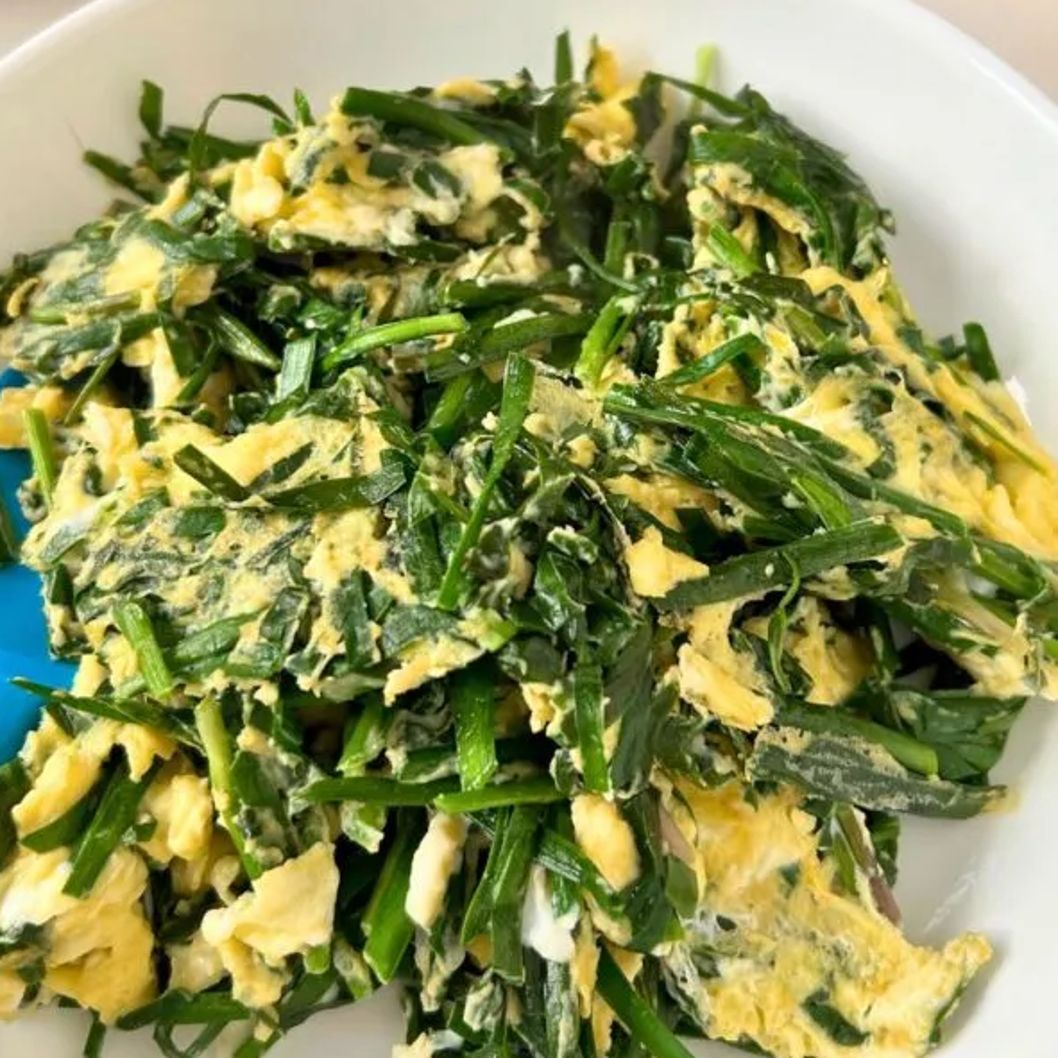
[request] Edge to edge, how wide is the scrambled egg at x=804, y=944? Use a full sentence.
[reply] The true width of the scrambled egg at x=804, y=944 is 3.7 cm.
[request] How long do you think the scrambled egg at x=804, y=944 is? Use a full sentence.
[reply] Measured along its longest side, the scrambled egg at x=804, y=944 is about 6.1 cm.
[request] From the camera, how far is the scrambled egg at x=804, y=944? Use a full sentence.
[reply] The distance between the lens and the scrambled egg at x=804, y=944 is 41.3 cm.
